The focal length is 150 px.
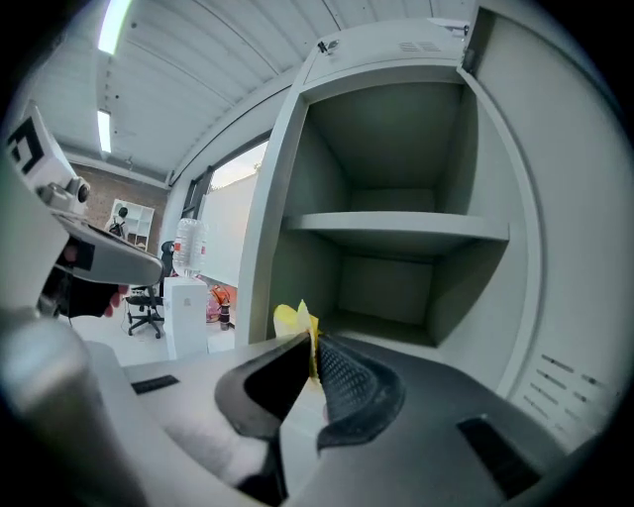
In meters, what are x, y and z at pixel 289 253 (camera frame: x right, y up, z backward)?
(-0.044, 0.007, -0.241)

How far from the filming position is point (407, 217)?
137 millimetres

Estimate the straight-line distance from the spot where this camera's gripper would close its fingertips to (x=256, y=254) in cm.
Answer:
9.3

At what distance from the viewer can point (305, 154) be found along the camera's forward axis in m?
0.24

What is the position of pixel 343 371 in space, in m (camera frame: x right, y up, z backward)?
(0.015, -0.065, -0.072)

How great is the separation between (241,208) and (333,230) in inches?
62.44

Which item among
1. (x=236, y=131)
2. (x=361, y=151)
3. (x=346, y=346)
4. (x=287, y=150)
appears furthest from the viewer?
(x=236, y=131)

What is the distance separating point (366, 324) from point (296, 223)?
1.080 ft

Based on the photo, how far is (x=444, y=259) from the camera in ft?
0.97

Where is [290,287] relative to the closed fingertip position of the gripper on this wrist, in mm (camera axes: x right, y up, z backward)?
(-38, 0, -146)

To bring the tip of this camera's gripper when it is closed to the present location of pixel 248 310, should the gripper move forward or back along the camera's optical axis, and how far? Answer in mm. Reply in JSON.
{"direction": "forward", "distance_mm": 45}

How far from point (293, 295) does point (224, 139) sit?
2.46 meters

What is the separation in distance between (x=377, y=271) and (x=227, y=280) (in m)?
1.54

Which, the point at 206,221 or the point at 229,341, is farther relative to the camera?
the point at 206,221

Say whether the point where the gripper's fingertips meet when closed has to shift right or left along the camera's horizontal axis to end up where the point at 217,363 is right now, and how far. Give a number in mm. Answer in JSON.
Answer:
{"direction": "left", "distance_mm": 39}

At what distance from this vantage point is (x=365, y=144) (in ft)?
0.92

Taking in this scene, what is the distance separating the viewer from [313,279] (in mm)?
324

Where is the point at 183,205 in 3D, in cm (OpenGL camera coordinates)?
(-292.5, 114.2, -254.7)

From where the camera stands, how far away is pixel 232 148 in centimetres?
171.6

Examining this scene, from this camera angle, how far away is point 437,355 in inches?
8.01

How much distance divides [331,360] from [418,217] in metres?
0.15

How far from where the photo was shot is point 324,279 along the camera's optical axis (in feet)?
1.25

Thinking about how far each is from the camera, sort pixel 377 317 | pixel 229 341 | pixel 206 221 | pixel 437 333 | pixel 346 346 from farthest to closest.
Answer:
pixel 206 221
pixel 229 341
pixel 377 317
pixel 437 333
pixel 346 346

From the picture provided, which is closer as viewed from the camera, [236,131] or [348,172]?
[348,172]

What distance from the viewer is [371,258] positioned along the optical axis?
1.567ft

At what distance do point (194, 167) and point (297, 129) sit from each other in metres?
3.42

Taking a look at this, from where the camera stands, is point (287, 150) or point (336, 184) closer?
point (287, 150)
